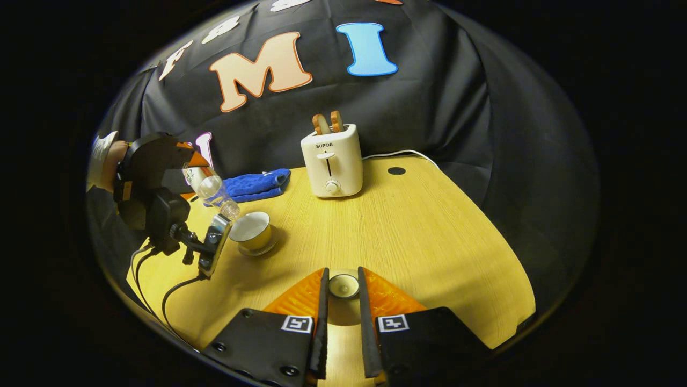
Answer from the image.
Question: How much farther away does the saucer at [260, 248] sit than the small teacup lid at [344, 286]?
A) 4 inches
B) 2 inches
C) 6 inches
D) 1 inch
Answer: C)

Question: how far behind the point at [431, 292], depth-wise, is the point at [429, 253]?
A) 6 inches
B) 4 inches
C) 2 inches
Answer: C)

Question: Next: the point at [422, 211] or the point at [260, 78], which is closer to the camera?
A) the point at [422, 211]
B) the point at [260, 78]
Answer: A)

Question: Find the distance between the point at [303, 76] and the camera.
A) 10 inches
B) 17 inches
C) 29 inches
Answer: B)

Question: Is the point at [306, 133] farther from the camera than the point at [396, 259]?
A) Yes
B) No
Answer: A)

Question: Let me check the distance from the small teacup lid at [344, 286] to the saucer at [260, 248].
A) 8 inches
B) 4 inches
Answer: A)

